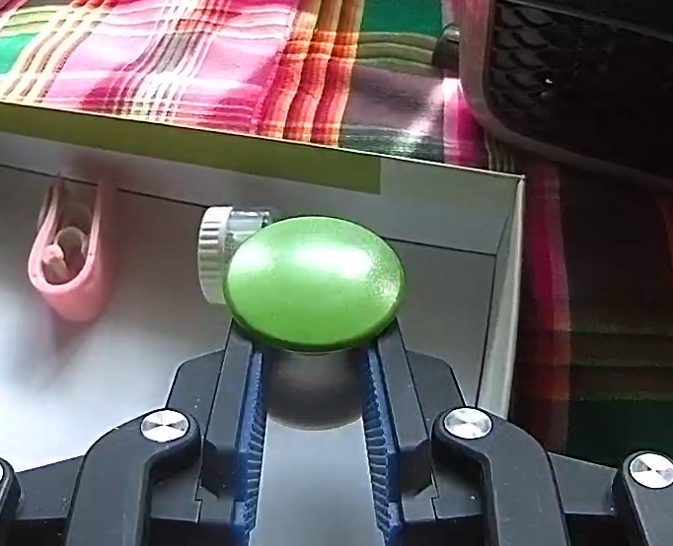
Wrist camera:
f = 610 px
Point (68,64) is further than point (555,525) by how much? (Unit: cm) Number only. Answer: 17.2
For this image, determine the depth of point (127,162). (Unit: cm) Number only. Answer: 18.0
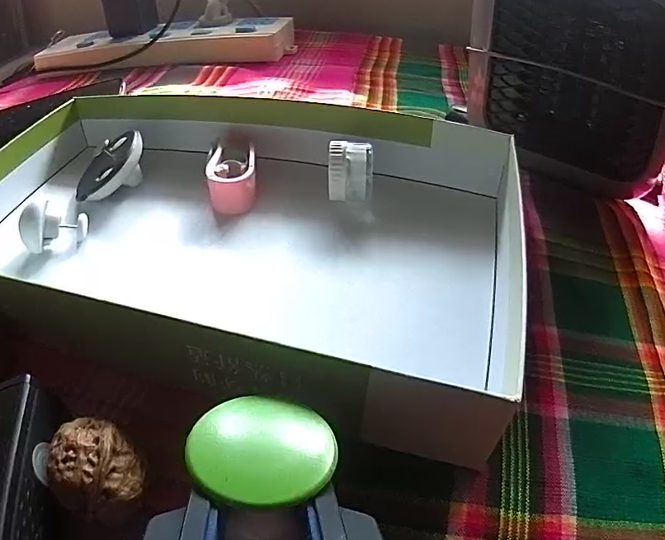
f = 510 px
Point (495,59) is further than point (622,435) by how much? (Unit: cm) Number only. Answer: 9.2
For this image, determine the depth of point (107,19). (Unit: cm) Number only. Answer: 41.2
